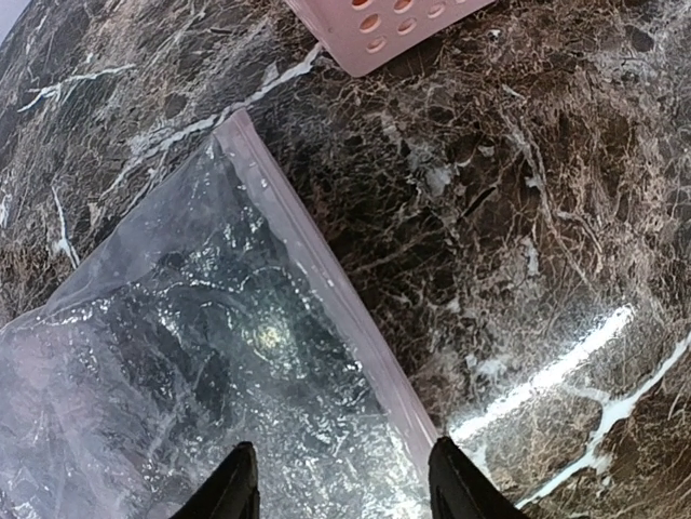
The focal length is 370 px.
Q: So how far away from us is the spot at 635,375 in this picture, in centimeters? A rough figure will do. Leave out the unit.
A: 12
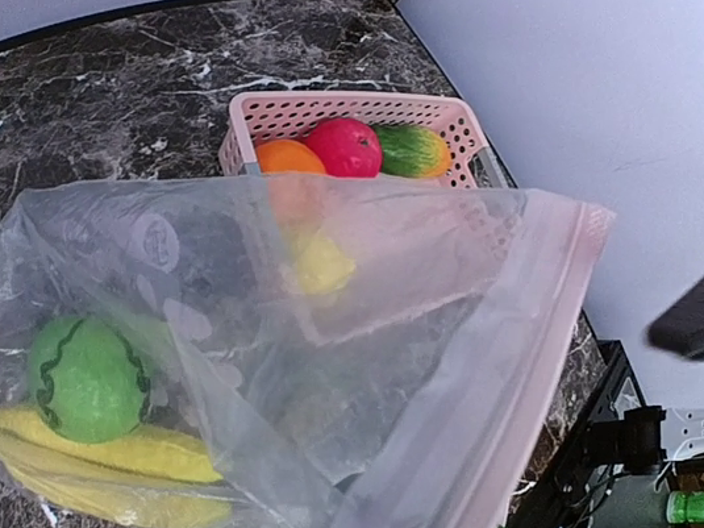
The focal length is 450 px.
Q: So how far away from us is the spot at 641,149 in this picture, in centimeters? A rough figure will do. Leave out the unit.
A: 54
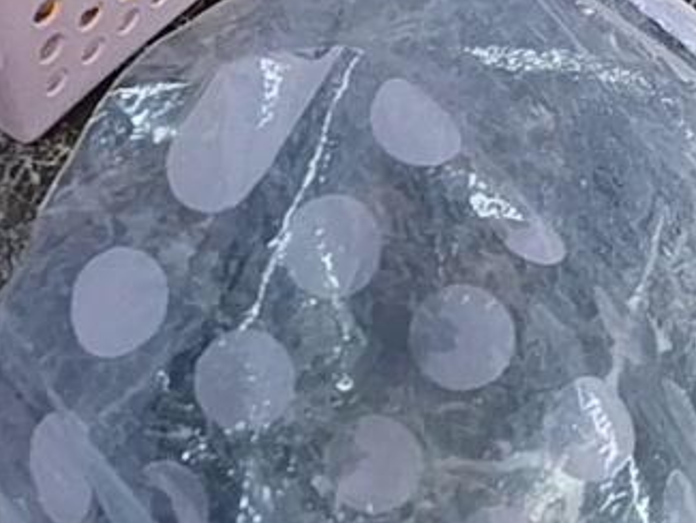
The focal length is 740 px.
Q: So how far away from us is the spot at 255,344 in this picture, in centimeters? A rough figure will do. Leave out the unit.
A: 20
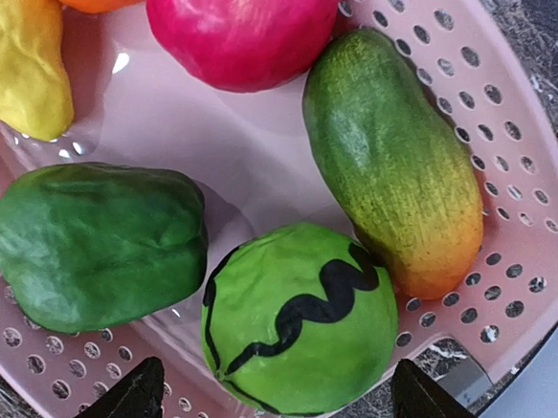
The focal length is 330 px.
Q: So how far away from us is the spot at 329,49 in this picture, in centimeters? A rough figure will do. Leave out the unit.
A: 11
